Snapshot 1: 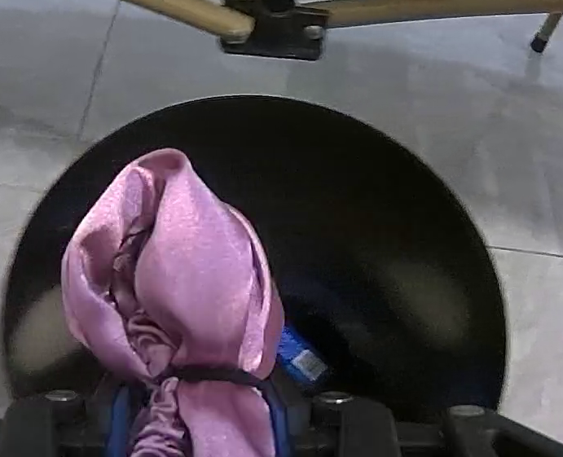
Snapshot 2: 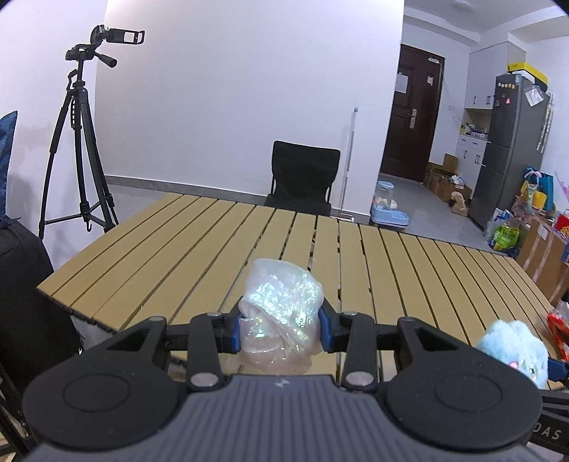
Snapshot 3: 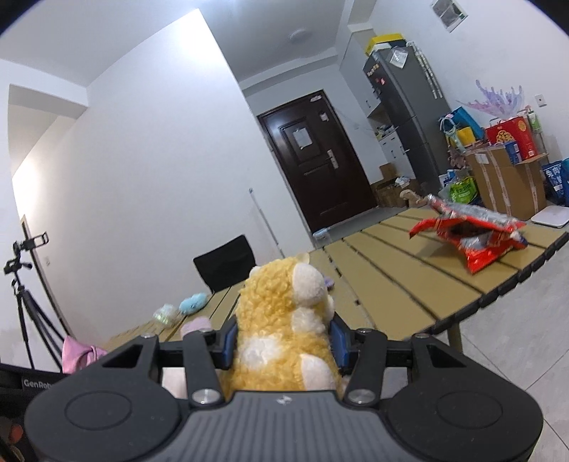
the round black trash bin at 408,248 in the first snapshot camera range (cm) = 31.7
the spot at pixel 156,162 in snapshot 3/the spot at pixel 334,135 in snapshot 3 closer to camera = spot at pixel 156,162 in snapshot 3
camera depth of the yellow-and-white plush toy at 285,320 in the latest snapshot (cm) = 11.2
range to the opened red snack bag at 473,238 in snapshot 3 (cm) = 26.5
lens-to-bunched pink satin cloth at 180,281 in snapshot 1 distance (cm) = 12.7
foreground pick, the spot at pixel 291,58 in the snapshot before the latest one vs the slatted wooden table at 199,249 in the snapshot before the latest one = slatted wooden table at 199,249 in the snapshot before the latest one
